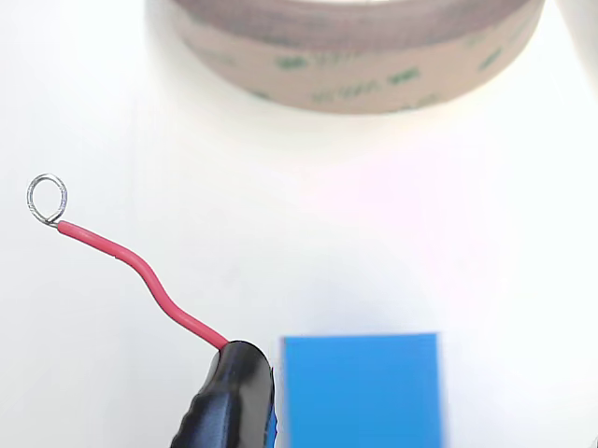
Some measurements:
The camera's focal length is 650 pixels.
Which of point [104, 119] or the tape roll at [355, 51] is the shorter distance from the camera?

the tape roll at [355, 51]

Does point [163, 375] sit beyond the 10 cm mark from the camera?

yep

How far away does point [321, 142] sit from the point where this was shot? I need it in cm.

roughly 28.6 cm

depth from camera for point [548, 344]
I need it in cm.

roughly 24.8 cm

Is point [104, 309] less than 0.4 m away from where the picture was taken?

yep

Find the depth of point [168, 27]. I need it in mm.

roughly 314 mm

